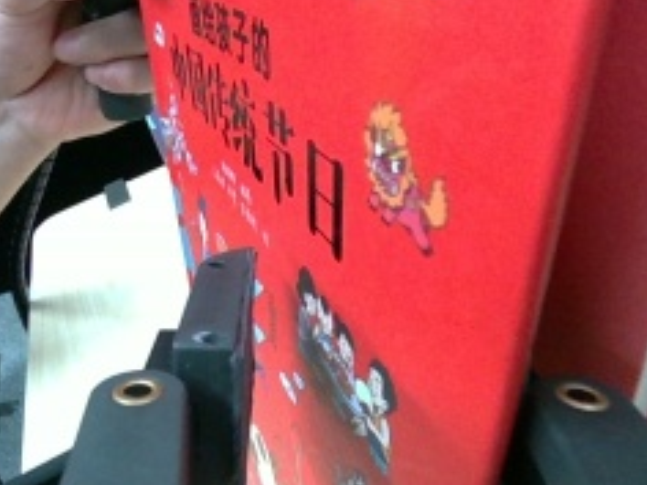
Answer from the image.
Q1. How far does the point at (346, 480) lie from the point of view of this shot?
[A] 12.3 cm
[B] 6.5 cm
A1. A

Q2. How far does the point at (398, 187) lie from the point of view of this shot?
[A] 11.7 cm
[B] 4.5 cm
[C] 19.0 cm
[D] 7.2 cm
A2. D

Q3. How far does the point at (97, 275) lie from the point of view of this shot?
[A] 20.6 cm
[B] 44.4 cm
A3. B

